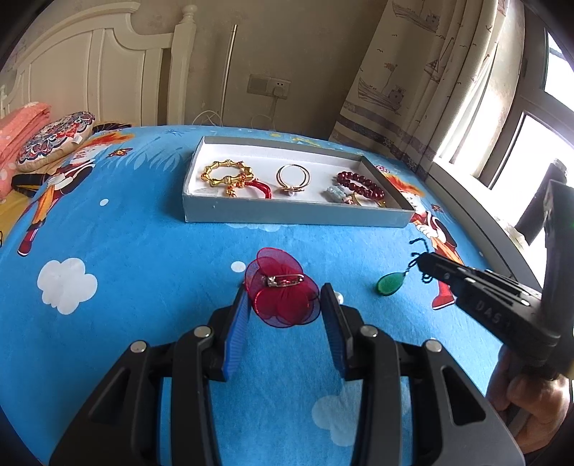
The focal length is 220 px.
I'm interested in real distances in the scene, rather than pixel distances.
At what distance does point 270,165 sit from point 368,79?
22.11 inches

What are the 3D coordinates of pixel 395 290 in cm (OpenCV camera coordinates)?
(10.3, 5.2, 18.7)

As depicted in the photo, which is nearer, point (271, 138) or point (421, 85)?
point (271, 138)

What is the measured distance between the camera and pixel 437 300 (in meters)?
0.203

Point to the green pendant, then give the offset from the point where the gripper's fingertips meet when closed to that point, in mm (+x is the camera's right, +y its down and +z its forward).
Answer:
(391, 284), offset (98, 10, 56)

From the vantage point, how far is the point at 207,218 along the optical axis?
208mm

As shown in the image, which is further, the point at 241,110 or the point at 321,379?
the point at 241,110

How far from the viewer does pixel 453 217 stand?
0.382 metres

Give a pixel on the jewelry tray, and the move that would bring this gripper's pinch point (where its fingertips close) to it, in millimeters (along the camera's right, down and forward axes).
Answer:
(294, 219), offset (9, -53, 102)

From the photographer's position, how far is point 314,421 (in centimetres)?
10.6

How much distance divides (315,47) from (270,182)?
814 millimetres

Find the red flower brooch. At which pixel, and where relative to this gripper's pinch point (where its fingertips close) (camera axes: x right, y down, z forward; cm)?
(283,298), offset (-0.1, -0.2, -1.5)

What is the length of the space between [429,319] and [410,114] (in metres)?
0.609

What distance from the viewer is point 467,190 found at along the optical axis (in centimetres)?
36.0

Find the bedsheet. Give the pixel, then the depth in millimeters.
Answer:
(144, 258), 165 millimeters

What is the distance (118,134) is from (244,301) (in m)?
0.461

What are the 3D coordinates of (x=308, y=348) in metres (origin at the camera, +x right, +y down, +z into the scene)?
(0.016, 0.082, 0.146)

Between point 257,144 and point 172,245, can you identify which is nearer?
point 172,245

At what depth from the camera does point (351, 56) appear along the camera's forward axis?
0.691 m

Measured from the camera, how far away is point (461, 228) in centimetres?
35.8

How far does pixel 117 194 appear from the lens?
21.3cm
